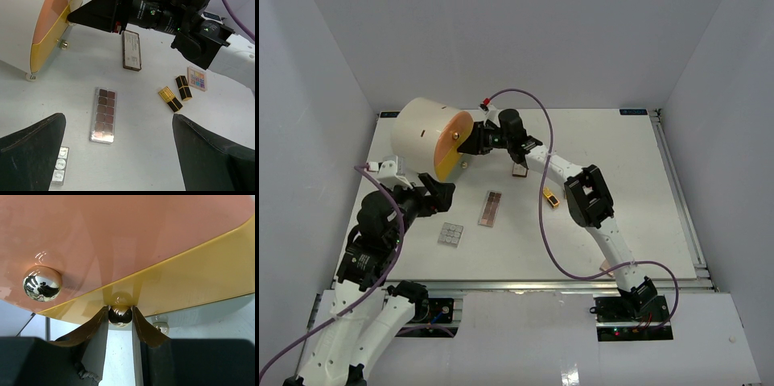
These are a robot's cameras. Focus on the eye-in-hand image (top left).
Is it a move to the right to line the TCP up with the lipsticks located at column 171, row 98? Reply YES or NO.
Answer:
YES
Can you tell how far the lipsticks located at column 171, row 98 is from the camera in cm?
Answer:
54.1
